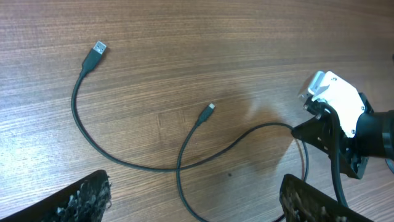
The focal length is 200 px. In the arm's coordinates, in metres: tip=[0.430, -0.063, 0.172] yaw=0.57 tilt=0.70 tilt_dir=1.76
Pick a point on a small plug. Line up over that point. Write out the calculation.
Small plug: at (210, 107)
Spot straight below the gripper: (155, 160)
Offset right in the image ≈ 0.079 m
Offset up in the image ≈ 0.077 m
Image right, in the arm's axes = (cos(yaw), sin(yaw)) = (cos(0.57), sin(0.57)) = (0.842, 0.540)
Image up, in the arm's axes = (-sin(yaw), cos(yaw)) = (-0.540, 0.842)
Move = offset right * image right + offset up * image up = 0.079 * (0.842, 0.540) + 0.077 * (-0.540, 0.842) = (0.025, 0.107) m
New position = tip + move = (0.430, -0.063) + (0.025, 0.107) = (0.455, 0.044) m
Distance to move = sqrt(0.025^2 + 0.107^2) = 0.110 m
Lined up already (within 0.02 m)? 0.110 >= 0.02, so no
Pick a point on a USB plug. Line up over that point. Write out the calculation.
USB plug: at (99, 49)
Spot straight below the gripper: (155, 160)
Offset right in the image ≈ -0.079 m
Offset up in the image ≈ 0.140 m
Image right, in the arm's axes = (cos(yaw), sin(yaw)) = (cos(0.57), sin(0.57)) = (0.842, 0.540)
Image up, in the arm's axes = (-sin(yaw), cos(yaw)) = (-0.540, 0.842)
Move = offset right * image right + offset up * image up = -0.079 * (0.842, 0.540) + 0.140 * (-0.540, 0.842) = (-0.142, 0.075) m
New position = tip + move = (0.430, -0.063) + (-0.142, 0.075) = (0.288, 0.012) m
Distance to move = sqrt((-0.142)^2 + 0.075^2) = 0.161 m
Lined up already (within 0.02 m)? 0.161 >= 0.02, so no
